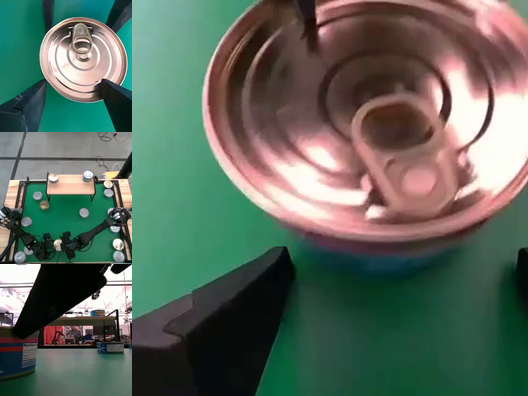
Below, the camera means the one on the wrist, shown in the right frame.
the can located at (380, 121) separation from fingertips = 4.5 cm
